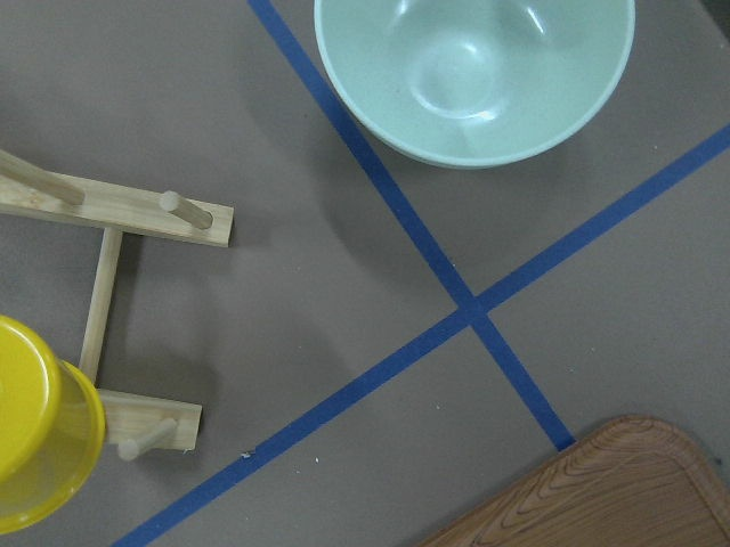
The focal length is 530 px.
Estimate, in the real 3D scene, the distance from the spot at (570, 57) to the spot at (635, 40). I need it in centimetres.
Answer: Straight line: 6.0 centimetres.
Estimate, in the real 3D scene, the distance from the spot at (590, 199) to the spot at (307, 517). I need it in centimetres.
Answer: Straight line: 21.7 centimetres.
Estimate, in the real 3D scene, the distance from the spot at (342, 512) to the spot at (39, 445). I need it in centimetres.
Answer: Straight line: 14.6 centimetres.
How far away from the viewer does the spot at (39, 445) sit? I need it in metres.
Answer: About 0.174 metres.
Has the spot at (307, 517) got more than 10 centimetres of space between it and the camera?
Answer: Yes.
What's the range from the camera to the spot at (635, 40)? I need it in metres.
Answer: It's roughly 0.277 metres from the lens.
